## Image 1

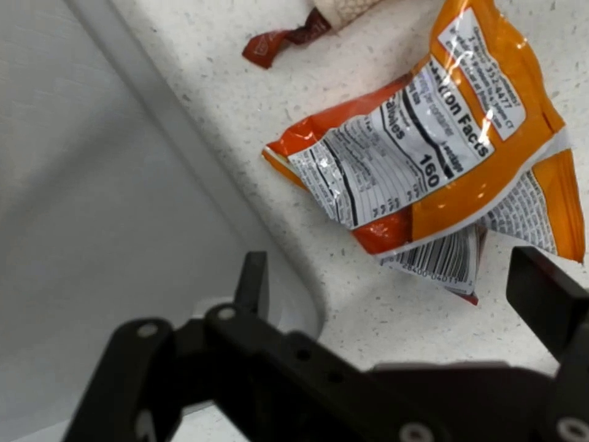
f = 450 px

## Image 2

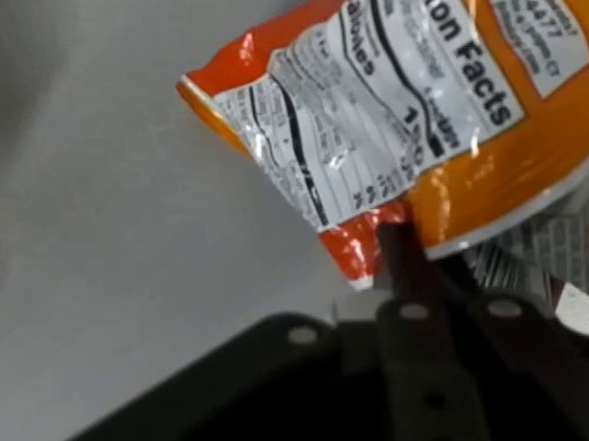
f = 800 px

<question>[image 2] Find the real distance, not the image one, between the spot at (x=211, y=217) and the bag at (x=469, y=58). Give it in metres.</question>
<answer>0.171</answer>
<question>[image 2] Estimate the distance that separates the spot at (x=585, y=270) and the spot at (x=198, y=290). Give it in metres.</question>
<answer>0.195</answer>
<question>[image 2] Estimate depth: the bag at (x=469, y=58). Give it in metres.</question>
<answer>0.143</answer>
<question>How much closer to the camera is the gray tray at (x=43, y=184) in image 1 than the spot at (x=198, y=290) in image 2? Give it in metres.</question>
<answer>0.107</answer>
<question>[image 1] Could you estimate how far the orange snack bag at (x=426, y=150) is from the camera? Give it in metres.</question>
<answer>0.151</answer>
